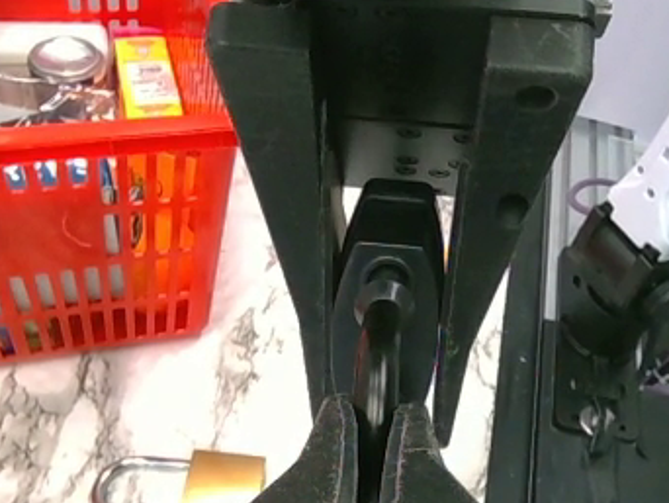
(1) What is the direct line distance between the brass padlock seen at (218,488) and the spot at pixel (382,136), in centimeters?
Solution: 37.0 centimeters
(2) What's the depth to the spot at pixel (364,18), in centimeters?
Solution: 16.2 centimeters
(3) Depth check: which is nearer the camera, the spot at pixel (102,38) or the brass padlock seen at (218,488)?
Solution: the brass padlock seen at (218,488)
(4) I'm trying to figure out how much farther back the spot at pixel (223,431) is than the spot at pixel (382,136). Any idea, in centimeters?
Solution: 35.2 centimeters
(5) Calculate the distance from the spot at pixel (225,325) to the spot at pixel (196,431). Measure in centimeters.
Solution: 9.6 centimeters
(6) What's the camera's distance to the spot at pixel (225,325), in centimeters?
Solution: 61.9 centimeters
